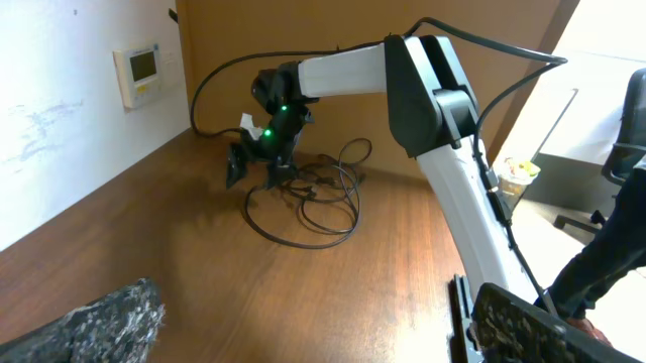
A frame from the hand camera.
Guess how far point (135, 319) is from the lens. Answer in cm. Format: JSON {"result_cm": 8}
What's the depth of point (129, 289) in this frame? Answer in cm. Format: JSON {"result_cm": 8}
Range to point (170, 139)? Answer in cm. Format: JSON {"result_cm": 90}
